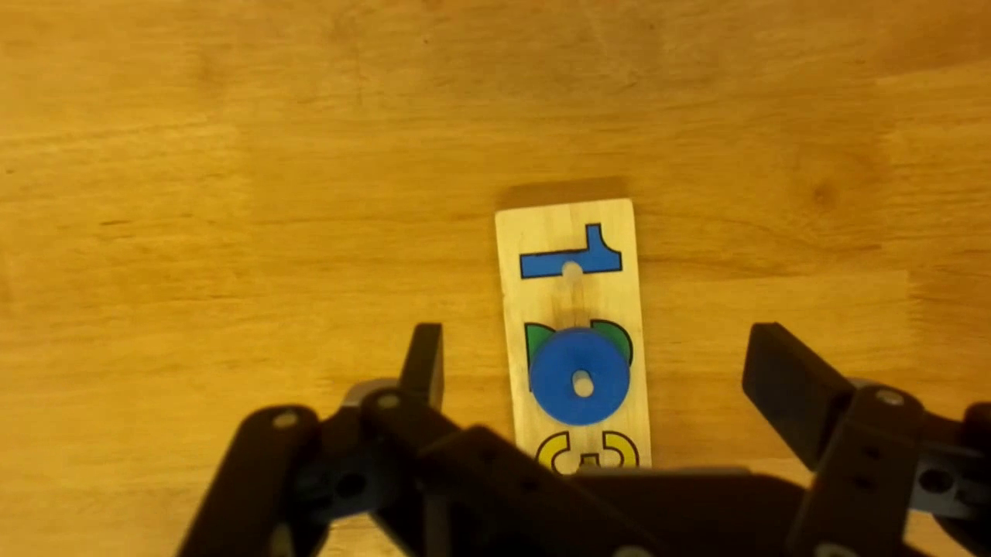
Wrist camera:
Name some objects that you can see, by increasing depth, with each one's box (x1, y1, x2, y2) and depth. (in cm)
blue ring: [530, 327, 630, 425], 22.6 cm
wooden number board: [496, 199, 651, 473], 23.3 cm

